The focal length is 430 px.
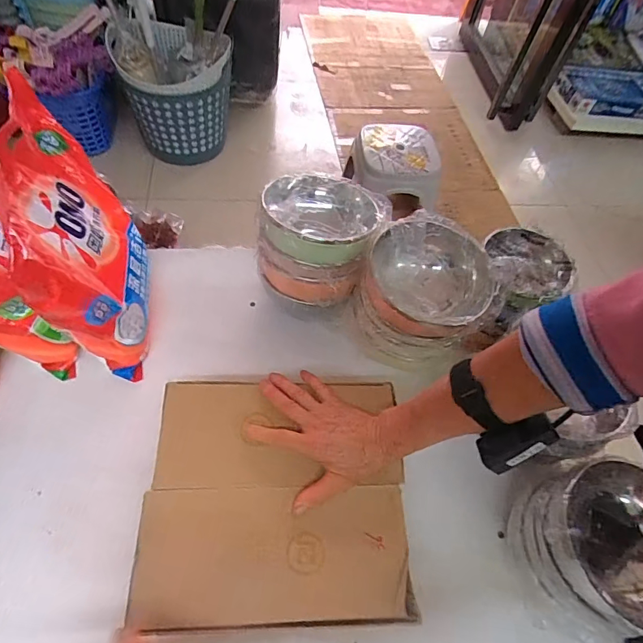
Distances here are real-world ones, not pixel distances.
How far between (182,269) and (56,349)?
0.230 metres

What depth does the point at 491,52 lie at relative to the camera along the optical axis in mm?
2366

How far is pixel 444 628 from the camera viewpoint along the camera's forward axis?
51.7cm

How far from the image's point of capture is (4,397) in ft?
1.928

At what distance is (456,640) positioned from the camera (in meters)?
0.514

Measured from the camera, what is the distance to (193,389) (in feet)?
1.651

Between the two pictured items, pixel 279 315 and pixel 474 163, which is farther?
pixel 474 163

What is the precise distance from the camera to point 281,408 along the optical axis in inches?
19.11

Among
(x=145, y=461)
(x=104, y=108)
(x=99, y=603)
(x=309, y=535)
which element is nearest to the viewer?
(x=309, y=535)

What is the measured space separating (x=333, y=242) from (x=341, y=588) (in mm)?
383

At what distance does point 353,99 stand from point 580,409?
2010mm

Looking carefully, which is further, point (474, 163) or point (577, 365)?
point (474, 163)

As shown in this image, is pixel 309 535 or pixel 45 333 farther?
pixel 45 333

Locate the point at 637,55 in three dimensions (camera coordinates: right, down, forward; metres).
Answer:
(1.484, -1.257, 2.060)

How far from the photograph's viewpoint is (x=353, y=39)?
2.281 meters

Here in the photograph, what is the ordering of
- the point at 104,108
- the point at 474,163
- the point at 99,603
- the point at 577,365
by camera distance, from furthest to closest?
1. the point at 474,163
2. the point at 104,108
3. the point at 99,603
4. the point at 577,365

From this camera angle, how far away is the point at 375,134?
139.3 centimetres

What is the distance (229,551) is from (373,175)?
3.660ft

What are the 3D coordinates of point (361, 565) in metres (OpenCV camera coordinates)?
(0.039, 0.244, 0.429)

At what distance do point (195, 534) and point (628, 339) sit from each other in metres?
0.407

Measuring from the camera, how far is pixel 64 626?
1.530ft

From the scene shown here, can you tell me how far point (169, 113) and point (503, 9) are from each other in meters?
1.939

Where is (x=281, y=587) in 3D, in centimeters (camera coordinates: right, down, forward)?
(-3.9, 25.6, 41.1)
